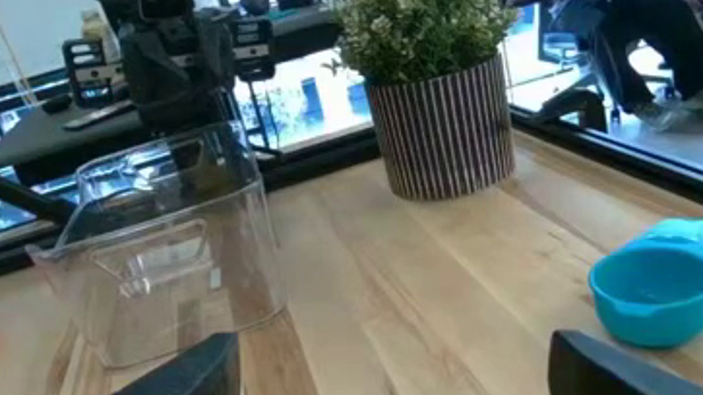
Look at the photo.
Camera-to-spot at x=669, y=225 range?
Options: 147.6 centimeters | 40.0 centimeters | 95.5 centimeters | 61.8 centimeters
40.0 centimeters
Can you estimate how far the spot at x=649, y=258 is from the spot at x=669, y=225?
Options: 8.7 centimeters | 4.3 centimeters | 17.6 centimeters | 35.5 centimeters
4.3 centimeters
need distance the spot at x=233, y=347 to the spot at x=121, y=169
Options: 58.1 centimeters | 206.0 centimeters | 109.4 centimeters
58.1 centimeters
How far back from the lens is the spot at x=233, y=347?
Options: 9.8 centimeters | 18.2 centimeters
9.8 centimeters
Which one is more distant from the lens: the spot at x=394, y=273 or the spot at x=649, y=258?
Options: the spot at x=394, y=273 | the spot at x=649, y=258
the spot at x=394, y=273
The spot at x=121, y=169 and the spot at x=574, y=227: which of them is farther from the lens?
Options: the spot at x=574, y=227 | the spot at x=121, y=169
the spot at x=121, y=169
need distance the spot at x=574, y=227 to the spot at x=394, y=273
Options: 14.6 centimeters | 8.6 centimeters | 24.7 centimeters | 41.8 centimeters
14.6 centimeters
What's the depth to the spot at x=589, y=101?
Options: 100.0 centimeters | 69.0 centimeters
69.0 centimeters
